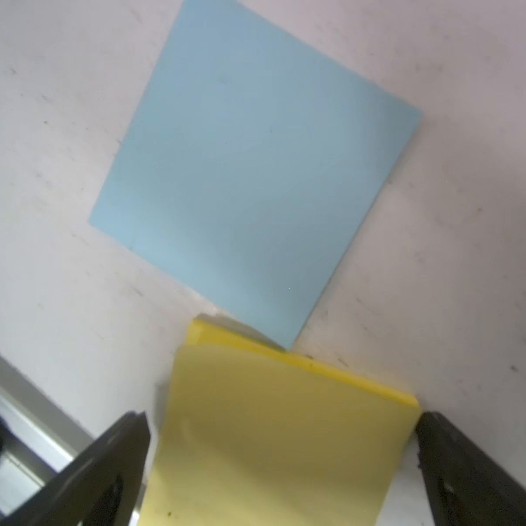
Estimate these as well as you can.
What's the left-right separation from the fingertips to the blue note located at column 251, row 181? Approximately 0.7 cm to the left.
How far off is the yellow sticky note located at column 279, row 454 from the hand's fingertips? Around 0.7 cm, I'd say.
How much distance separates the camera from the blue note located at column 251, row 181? That's 8.6 cm.
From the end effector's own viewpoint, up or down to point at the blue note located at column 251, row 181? Go up to aim at the blue note located at column 251, row 181.
